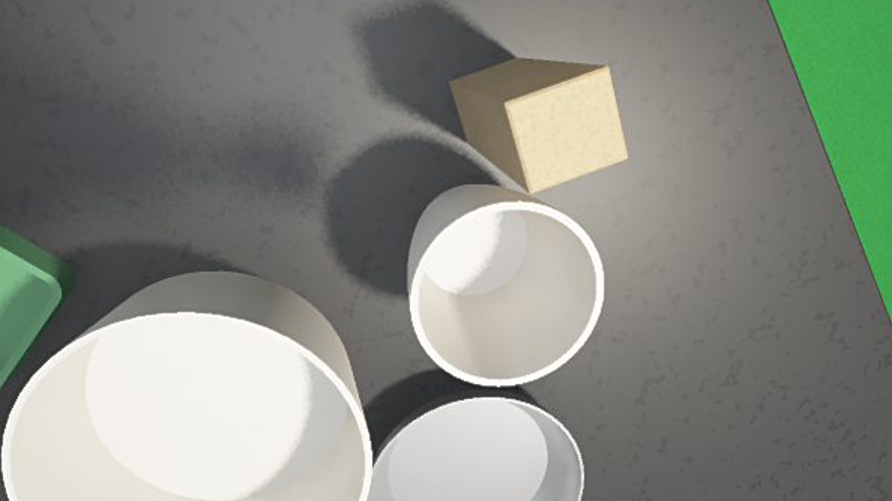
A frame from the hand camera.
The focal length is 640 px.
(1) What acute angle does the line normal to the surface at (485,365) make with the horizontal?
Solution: 3°.
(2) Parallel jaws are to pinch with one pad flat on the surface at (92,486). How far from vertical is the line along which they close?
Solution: 84°.
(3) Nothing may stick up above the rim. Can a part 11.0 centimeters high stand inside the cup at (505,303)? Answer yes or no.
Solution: No.
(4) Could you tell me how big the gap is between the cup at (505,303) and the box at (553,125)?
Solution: 0.8 centimeters.
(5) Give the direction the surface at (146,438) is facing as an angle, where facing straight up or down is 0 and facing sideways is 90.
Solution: 0°.
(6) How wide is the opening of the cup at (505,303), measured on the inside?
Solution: 5.9 centimeters.
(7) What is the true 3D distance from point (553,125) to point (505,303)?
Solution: 10.8 centimeters.
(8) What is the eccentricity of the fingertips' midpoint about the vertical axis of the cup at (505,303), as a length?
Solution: 3.3 centimeters.
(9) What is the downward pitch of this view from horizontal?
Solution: 70°.
